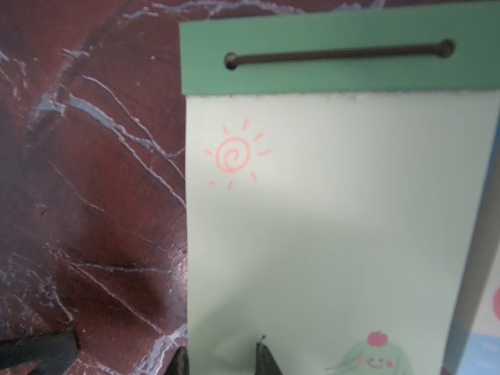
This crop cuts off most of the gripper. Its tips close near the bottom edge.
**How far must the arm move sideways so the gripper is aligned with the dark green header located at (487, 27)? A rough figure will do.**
Right 7 centimetres.

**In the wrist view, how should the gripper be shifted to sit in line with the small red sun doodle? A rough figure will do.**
Right 0 centimetres, up 7 centimetres.

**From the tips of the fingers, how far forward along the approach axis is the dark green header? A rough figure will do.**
2 centimetres.

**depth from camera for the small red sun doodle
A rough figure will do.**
9 centimetres.

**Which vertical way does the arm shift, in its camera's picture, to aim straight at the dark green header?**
Up.

